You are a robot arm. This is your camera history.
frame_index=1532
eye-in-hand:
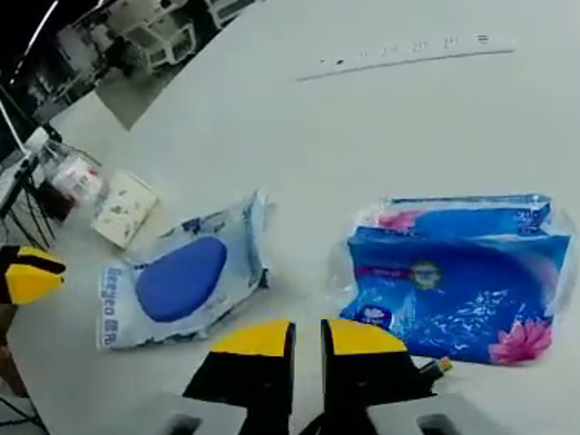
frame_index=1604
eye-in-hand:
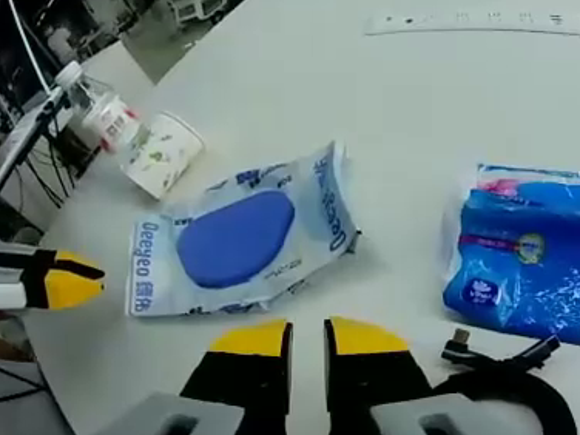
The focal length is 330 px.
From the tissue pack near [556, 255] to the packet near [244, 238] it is 213 millimetres.
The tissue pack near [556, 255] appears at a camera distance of 136 millimetres.
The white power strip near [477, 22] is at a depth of 283 millimetres.
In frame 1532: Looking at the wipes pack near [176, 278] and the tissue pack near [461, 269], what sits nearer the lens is the tissue pack.
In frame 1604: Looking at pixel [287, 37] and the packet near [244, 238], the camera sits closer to the packet near [244, 238].
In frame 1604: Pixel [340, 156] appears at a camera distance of 238 millimetres.
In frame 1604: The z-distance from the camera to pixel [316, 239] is 215 millimetres.
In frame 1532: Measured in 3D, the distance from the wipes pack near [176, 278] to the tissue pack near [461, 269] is 232 millimetres.
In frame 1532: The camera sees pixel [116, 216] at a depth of 343 millimetres.
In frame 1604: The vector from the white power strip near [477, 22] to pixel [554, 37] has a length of 99 millimetres.
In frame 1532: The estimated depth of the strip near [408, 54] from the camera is 343 millimetres.
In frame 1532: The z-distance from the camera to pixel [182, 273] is 282 millimetres.
